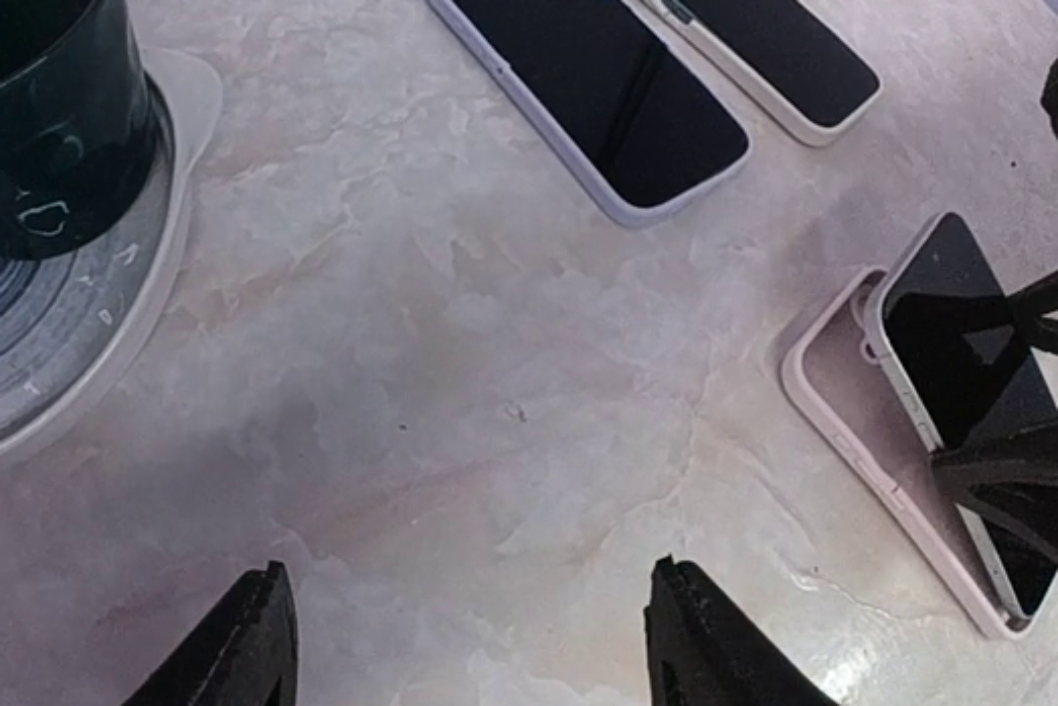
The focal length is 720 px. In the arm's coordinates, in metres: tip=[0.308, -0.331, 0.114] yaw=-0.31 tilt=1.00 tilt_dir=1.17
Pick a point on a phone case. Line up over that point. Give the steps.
Phone case: at (834, 383)
Where the gripper would land: (421, 617)
Error right in the picture ≈ 0.150 m
Error up in the picture ≈ 0.071 m
Picture right, in the arm's axes = (cos(yaw), sin(yaw)) = (cos(-0.31), sin(-0.31)) = (0.952, -0.305)
Picture up, in the arm's axes = (-sin(yaw), cos(yaw)) = (0.305, 0.952)
Move = error right × picture right + error up × picture up = 0.150 × (0.952, -0.305) + 0.071 × (0.305, 0.952) = (0.164, 0.022) m
New position = tip + move = (0.308, -0.331) + (0.164, 0.022) = (0.472, -0.309) m
Length of the move = √(0.164² + 0.022²) = 0.165 m
Already lined up (within 0.02 m)? 0.165 ≥ 0.02, so no
